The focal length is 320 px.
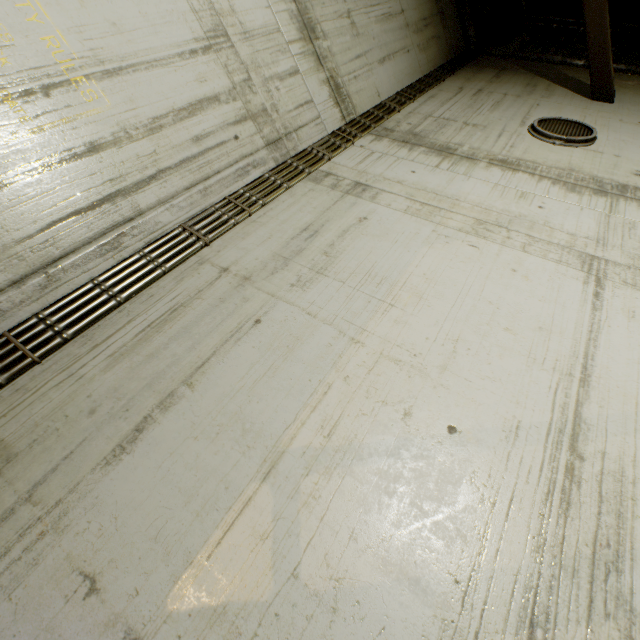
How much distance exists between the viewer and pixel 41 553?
1404 mm

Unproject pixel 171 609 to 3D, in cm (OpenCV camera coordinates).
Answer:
(-60, 117, 129)

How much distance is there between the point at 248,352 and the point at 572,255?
2.81 m

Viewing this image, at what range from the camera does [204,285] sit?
2484 millimetres

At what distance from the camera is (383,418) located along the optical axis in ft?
5.91

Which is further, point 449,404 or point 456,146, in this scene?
point 456,146

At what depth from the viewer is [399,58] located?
216 inches

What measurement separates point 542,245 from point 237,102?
10.8 feet

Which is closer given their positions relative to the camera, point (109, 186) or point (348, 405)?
point (348, 405)

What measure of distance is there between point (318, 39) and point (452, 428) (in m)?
4.93

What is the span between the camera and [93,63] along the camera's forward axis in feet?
8.13

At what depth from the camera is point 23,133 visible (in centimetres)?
219

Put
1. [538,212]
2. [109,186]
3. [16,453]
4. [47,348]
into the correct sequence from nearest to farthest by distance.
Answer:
[16,453], [47,348], [109,186], [538,212]

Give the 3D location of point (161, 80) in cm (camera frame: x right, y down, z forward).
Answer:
(-140, -211, 282)

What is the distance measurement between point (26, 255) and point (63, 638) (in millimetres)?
2179

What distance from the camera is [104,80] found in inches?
99.4

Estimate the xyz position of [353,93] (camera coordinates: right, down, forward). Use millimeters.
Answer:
(483, -3268, 4617)

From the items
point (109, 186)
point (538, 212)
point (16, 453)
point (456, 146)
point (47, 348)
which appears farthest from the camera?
point (456, 146)

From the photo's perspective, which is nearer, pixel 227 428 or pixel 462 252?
pixel 227 428

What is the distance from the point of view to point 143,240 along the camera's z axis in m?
2.69

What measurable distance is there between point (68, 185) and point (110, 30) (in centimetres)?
135

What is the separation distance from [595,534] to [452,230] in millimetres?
2350

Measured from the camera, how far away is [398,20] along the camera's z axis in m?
5.48
